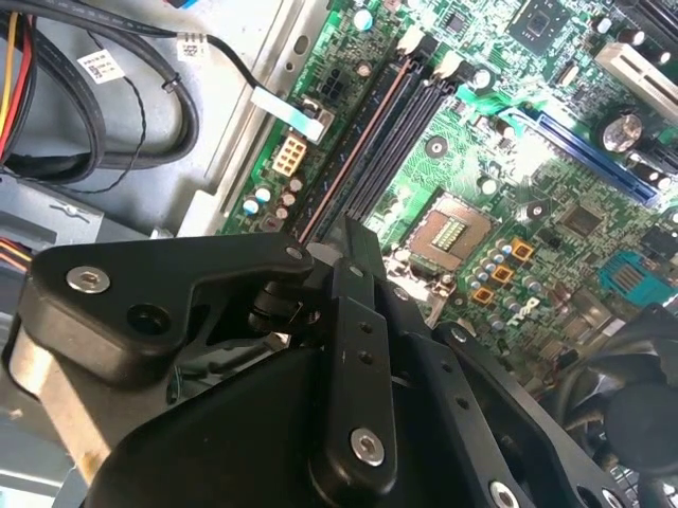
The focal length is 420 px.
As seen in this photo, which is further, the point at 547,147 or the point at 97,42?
the point at 547,147

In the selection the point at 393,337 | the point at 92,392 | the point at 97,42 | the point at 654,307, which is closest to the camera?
the point at 92,392

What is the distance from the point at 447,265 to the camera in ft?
0.849

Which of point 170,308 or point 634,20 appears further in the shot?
point 634,20

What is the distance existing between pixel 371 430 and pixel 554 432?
50 millimetres

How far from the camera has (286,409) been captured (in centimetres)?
7.2

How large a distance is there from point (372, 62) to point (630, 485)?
0.773ft

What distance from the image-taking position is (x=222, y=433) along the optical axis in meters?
0.062

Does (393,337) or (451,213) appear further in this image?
(451,213)

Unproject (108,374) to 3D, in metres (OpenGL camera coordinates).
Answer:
(-0.036, -0.019, -0.065)

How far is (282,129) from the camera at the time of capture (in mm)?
214

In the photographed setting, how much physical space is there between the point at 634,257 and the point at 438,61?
0.574 feet

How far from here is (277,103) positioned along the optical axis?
0.634 ft

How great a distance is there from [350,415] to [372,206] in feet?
0.575

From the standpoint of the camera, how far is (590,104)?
21.7cm

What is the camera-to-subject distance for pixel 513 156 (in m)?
0.229

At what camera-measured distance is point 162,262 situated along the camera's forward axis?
83 mm

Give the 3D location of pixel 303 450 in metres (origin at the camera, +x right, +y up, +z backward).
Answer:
(-0.006, -0.031, -0.066)

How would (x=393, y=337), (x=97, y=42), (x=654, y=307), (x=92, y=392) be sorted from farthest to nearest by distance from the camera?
(x=654, y=307) → (x=97, y=42) → (x=393, y=337) → (x=92, y=392)

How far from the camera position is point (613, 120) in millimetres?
216

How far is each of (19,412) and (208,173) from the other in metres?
0.181

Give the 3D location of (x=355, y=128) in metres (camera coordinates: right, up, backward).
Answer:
(0.008, 0.060, -0.200)

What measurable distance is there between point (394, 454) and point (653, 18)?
0.237m
